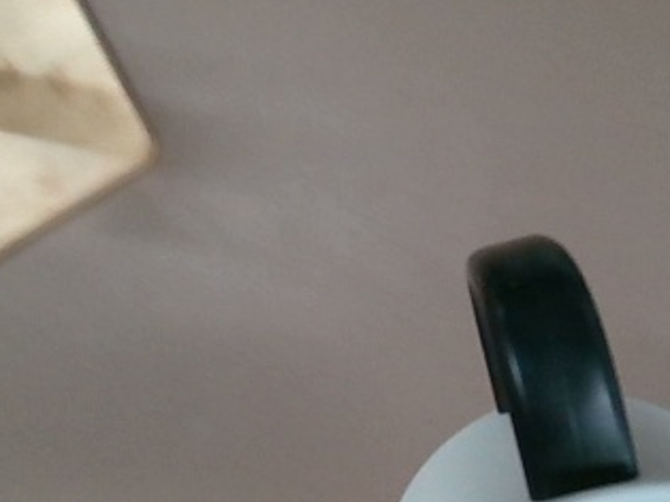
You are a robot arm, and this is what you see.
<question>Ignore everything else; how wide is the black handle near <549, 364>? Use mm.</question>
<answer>Something like 17 mm.</answer>
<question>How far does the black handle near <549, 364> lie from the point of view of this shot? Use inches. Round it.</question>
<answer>About 4 in.</answer>
